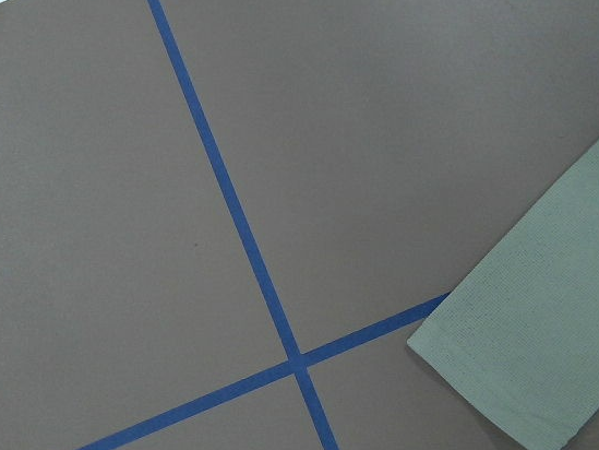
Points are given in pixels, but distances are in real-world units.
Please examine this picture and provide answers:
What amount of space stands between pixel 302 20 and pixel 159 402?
1.086 ft

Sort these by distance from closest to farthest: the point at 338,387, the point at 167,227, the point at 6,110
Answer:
the point at 338,387 → the point at 167,227 → the point at 6,110

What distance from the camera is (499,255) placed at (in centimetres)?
38.3

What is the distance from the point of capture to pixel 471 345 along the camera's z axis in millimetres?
369

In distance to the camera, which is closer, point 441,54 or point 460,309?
point 460,309

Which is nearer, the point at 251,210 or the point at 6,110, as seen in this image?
the point at 251,210

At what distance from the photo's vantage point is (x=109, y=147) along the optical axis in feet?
1.372

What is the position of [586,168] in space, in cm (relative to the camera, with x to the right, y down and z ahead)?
(22.0, -4.3, 39.5)

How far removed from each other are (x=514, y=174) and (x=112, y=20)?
36.5 centimetres

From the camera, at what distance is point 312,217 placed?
0.398 m

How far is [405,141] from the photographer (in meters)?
0.408

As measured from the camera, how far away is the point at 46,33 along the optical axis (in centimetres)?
44.5

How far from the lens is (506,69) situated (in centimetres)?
41.8

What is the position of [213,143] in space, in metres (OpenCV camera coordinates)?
(-0.071, -0.067, 0.415)

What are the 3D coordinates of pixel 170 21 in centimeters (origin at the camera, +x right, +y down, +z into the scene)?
(-11.4, -18.0, 44.2)

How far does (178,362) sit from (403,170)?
22.6 cm

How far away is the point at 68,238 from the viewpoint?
40.2 cm

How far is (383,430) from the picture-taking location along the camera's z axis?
36.1cm

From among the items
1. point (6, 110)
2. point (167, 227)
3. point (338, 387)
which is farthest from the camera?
point (6, 110)

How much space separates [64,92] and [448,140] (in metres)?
0.326

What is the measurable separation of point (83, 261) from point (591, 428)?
0.390 m

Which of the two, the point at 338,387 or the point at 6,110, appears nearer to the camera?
the point at 338,387

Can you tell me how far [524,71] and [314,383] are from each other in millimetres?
299
